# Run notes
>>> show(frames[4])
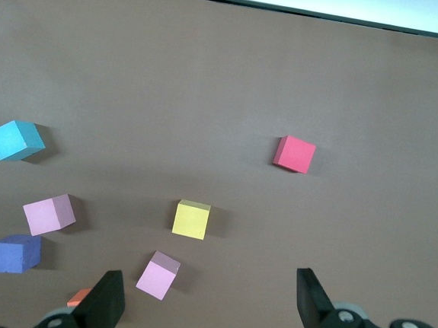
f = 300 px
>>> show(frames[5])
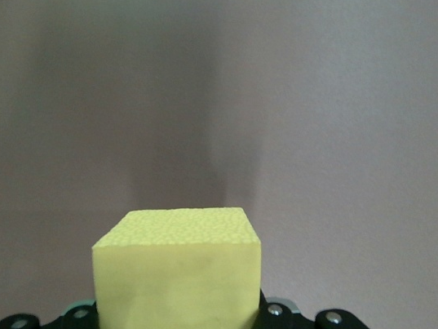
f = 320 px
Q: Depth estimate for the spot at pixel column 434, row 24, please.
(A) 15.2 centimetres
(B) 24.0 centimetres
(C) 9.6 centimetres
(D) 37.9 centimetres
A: B
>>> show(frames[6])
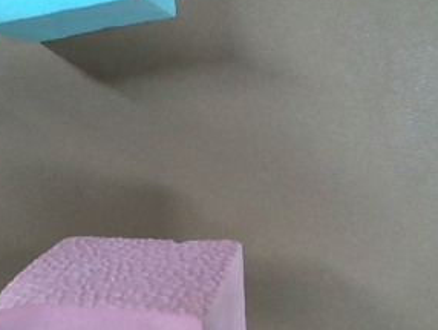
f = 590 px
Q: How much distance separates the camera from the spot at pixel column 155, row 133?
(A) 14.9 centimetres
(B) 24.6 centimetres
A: B
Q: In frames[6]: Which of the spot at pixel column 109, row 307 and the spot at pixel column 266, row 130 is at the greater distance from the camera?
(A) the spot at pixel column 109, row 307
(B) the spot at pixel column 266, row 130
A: B
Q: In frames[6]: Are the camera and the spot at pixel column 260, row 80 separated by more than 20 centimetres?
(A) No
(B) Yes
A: B
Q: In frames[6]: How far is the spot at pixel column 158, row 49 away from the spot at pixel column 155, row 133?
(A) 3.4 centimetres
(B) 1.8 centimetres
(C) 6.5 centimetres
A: A
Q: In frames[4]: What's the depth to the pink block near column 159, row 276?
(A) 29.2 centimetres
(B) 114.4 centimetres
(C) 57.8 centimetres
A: C
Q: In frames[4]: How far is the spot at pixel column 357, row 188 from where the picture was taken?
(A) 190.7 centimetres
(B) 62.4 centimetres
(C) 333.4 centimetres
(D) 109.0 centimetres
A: B
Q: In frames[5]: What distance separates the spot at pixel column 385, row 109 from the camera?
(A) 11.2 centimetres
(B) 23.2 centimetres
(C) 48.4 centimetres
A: B
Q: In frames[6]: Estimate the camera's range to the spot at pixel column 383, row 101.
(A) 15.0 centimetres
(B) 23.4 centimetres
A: B
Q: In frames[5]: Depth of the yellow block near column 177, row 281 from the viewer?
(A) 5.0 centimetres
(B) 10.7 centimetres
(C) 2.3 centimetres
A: B
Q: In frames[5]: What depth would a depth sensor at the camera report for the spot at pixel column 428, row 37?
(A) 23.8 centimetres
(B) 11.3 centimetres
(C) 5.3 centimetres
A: A
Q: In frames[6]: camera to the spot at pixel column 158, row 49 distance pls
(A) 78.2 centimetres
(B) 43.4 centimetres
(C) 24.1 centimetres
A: C
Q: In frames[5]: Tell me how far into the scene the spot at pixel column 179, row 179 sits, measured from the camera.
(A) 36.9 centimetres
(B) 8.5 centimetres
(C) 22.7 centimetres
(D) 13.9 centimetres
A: C
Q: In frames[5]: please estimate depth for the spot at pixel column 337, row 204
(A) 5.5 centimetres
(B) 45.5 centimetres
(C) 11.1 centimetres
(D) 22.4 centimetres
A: D
